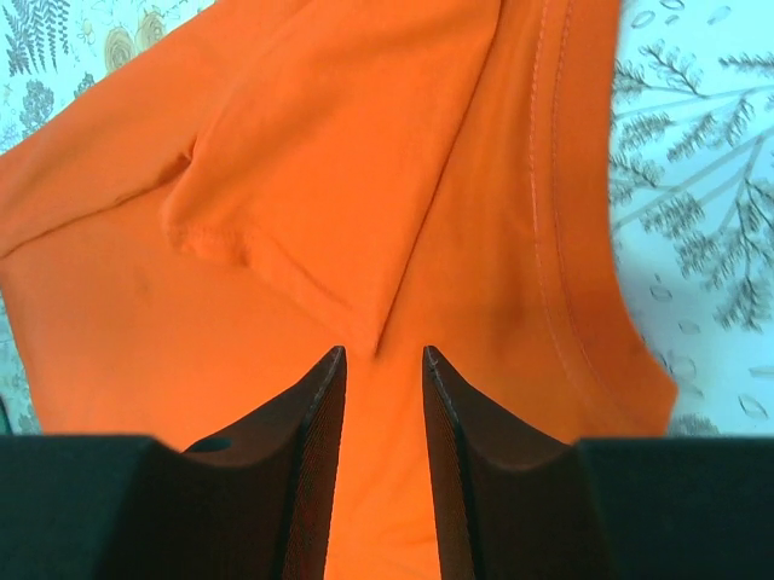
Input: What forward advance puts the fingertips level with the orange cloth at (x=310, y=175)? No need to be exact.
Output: 120 millimetres.
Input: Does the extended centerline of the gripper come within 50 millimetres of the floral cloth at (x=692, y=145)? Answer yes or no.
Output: No.
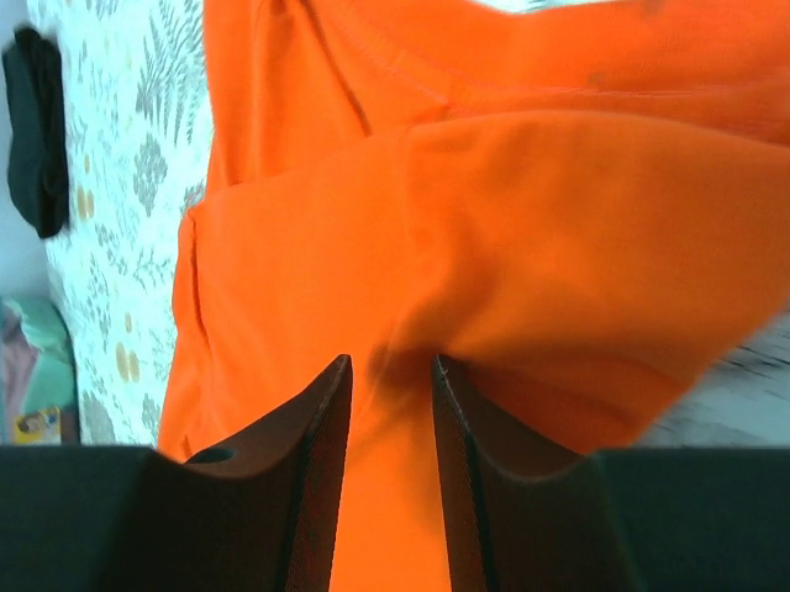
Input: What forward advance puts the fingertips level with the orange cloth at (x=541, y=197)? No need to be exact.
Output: 16 millimetres.
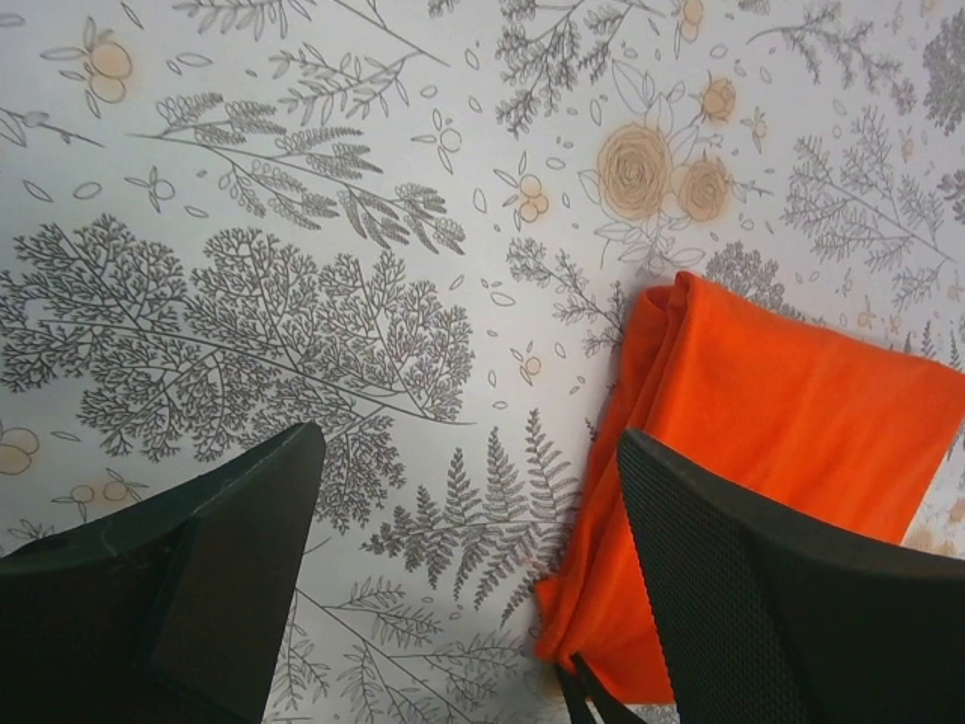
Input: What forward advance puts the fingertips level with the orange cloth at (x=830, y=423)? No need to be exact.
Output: 89 millimetres.
